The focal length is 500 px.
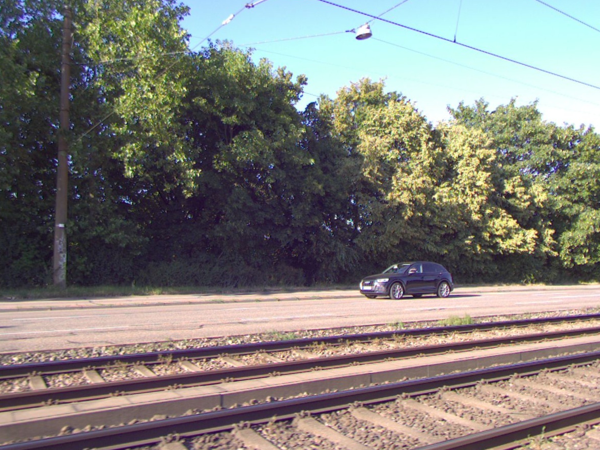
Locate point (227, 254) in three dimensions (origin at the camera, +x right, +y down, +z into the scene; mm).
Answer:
(-3737, 1480, 25531)

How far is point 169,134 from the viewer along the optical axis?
20.7 m

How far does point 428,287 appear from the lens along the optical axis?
23.0 m

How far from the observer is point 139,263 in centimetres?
2422

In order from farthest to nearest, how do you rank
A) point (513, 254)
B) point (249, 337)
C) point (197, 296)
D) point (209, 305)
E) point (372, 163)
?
1. point (513, 254)
2. point (372, 163)
3. point (197, 296)
4. point (209, 305)
5. point (249, 337)

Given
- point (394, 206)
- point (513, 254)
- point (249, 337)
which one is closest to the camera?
point (249, 337)

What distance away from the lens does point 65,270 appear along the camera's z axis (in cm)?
2190

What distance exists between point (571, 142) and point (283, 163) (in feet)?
97.9

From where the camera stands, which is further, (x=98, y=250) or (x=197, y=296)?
(x=98, y=250)

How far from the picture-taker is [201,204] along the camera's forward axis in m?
30.1

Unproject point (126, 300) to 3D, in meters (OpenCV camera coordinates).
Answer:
(-6.37, 2.65, 17.84)

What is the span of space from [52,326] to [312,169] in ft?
58.5

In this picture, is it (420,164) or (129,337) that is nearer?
(129,337)

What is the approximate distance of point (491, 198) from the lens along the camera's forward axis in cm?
3588

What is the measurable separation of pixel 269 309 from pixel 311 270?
15.8 m

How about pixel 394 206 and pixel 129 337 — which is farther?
pixel 394 206

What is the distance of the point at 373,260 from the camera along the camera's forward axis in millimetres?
31154

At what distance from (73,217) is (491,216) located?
83.7ft

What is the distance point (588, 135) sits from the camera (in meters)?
41.1

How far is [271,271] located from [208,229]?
3998 mm

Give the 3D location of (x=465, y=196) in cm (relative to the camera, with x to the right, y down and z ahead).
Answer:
(1049, -170, 3308)

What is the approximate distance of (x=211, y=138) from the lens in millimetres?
25724

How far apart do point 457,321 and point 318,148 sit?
23601 mm
